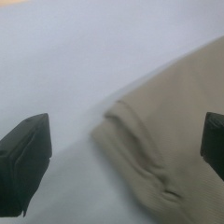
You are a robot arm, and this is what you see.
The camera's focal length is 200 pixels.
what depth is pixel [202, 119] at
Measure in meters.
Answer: Roughly 0.158 meters.
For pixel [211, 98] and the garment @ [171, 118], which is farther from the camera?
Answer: Farther: pixel [211, 98]
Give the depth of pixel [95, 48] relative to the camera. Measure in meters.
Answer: Depth: 0.180 meters.
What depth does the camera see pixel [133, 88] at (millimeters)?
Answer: It's about 165 millimeters away.
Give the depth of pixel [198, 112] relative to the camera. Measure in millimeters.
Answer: 161 millimeters from the camera.
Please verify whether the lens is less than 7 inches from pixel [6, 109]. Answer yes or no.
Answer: yes
